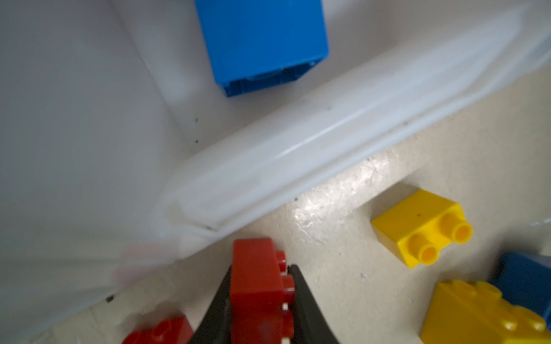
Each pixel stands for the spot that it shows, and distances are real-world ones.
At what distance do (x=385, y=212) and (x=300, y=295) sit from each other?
61 mm

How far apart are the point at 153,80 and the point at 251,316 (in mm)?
90

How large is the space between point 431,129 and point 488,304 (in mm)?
86

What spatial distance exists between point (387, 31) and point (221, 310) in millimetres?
118

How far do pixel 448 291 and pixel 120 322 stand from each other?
178 mm

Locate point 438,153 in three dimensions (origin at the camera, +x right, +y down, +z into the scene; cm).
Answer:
(8.7, -0.6, 9.8)

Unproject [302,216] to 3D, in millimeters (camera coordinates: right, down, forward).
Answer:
(18, 24, 98)

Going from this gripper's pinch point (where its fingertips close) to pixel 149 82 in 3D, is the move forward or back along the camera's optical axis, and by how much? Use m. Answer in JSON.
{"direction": "back", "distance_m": 0.019}

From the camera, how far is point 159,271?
9.7cm

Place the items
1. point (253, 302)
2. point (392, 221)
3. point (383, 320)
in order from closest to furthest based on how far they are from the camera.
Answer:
1. point (253, 302)
2. point (392, 221)
3. point (383, 320)

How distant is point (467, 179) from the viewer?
4.01 inches

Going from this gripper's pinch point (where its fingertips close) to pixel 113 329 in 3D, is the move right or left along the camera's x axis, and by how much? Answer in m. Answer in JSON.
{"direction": "left", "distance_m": 0.079}

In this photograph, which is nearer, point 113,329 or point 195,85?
point 195,85

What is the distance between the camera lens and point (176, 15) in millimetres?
70

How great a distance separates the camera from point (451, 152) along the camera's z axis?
0.098m

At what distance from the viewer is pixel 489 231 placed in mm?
110

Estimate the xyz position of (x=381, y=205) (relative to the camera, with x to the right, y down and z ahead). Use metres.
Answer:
(0.060, 0.019, 0.101)

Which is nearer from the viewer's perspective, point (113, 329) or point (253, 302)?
point (253, 302)

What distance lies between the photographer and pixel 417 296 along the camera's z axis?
0.114 m

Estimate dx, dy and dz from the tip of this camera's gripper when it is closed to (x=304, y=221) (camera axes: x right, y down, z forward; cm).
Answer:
(2.0, -2.5, 0.5)

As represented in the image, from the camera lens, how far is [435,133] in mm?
95

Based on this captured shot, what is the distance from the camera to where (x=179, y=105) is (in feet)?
0.256

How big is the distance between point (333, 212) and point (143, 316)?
0.365 feet

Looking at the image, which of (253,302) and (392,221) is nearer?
(253,302)

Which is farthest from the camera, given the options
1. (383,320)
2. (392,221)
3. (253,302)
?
(383,320)

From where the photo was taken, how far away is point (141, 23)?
0.231ft

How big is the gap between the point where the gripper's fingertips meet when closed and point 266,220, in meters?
0.026
